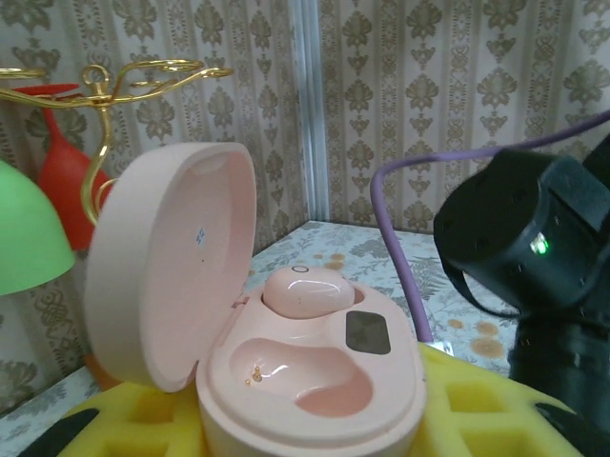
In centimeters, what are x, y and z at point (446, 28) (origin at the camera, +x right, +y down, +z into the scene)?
(26.6, -38.7, 70.8)

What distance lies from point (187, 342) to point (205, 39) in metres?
0.66

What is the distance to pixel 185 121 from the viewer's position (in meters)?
0.60

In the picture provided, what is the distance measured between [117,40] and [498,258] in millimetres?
535

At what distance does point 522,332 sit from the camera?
0.686 ft

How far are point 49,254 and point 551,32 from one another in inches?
31.55

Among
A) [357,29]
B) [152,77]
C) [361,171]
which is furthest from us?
[361,171]

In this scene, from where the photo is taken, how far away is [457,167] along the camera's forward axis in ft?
2.56

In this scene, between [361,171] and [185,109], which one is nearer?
[185,109]

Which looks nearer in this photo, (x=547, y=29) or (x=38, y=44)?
(x=38, y=44)

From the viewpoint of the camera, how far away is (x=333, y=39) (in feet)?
2.70

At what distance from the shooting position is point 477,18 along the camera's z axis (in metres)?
0.68

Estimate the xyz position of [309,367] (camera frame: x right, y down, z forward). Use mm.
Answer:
(0, 25, 66)

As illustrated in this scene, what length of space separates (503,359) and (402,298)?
17.0 centimetres

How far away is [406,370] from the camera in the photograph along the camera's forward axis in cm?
6.2

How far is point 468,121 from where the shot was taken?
74.2 cm

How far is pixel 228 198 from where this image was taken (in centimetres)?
9.0

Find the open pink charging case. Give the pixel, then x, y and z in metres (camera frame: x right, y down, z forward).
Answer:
(315,367), at (0.001, 0.025, 0.066)
